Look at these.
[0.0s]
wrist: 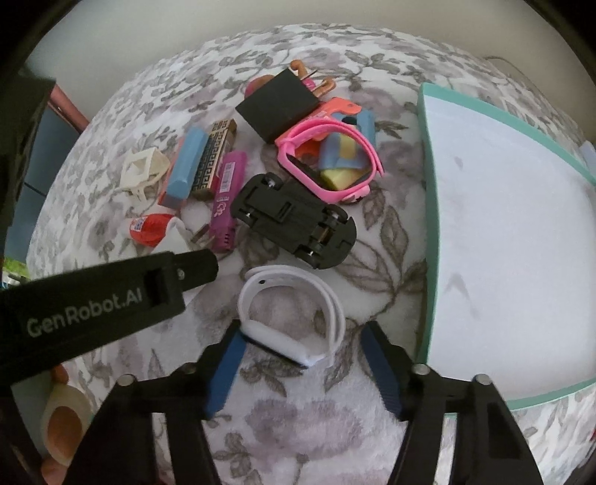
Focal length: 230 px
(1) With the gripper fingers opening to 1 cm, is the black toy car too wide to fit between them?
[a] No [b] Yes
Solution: [b]
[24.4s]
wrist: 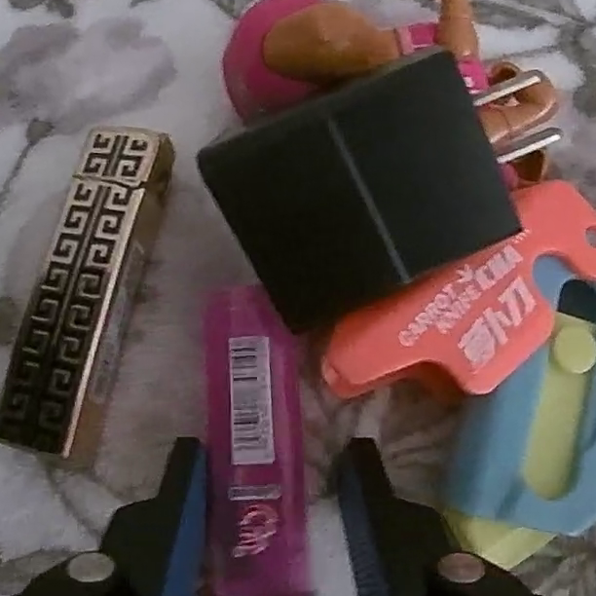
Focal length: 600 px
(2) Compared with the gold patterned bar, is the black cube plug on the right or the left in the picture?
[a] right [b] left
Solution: [a]
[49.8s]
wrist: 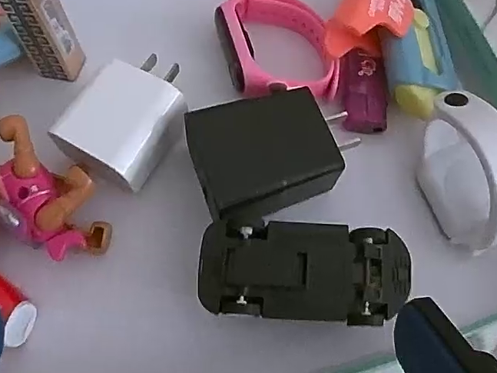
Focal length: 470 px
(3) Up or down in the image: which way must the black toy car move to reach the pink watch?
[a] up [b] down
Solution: [a]
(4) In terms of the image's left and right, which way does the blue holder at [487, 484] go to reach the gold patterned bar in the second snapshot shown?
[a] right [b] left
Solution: [b]
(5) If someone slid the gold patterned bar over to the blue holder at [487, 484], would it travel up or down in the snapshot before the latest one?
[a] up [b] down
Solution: [b]
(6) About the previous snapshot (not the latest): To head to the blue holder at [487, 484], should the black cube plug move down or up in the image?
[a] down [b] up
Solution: [a]
